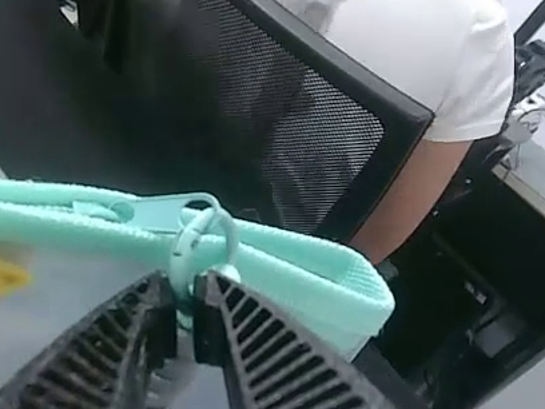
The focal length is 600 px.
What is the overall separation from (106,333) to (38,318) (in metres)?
0.051

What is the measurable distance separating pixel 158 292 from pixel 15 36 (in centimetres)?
55.0

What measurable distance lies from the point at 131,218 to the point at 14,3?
0.589 meters

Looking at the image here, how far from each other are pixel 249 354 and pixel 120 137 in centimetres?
48.2

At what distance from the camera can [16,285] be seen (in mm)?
130

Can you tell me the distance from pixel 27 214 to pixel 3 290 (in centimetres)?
1.7

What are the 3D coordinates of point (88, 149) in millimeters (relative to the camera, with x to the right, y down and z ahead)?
(-158, -48, 514)

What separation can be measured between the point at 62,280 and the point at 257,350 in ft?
0.198

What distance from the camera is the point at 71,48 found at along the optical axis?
2.070 feet

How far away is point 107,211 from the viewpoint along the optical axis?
5.45 inches

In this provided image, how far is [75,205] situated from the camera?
5.34 inches

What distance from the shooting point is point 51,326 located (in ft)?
0.490

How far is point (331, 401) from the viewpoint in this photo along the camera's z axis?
0.091 m

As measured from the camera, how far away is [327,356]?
102 millimetres

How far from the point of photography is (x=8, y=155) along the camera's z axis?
44.9 centimetres

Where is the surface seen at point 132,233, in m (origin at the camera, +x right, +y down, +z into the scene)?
(-0.032, 0.007, 0.138)

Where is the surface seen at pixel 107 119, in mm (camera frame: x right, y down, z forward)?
(-157, -81, 567)

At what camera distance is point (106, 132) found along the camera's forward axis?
550 millimetres
